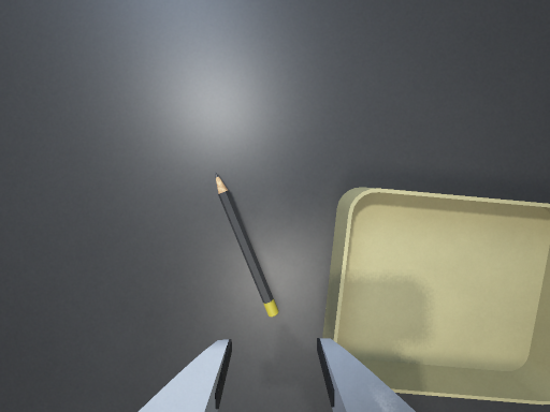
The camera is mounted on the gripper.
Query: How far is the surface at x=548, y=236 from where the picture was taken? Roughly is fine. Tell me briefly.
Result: The depth is 236 millimeters.
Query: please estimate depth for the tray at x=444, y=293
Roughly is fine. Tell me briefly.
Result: I'd estimate 241 millimeters.
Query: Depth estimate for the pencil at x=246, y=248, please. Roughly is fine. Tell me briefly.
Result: It's 230 millimeters away.
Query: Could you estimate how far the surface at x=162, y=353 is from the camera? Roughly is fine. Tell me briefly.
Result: About 249 millimeters from the camera.
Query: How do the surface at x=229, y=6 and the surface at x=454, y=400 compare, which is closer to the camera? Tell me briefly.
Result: The surface at x=229, y=6, it seems.
